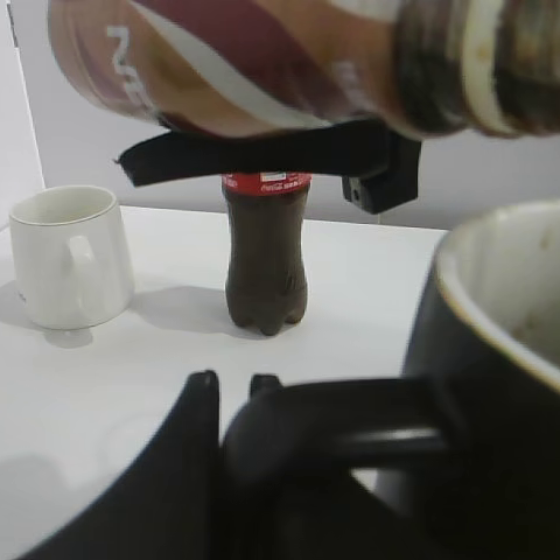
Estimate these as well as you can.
Query: For a two-finger grasp, how wide is the white mug? Roughly is fine. Say it as you would aloud.
Result: Eighty-seven millimetres
Query: Tell me: the cola bottle or the black cup, which is nearer the camera?
Result: The black cup
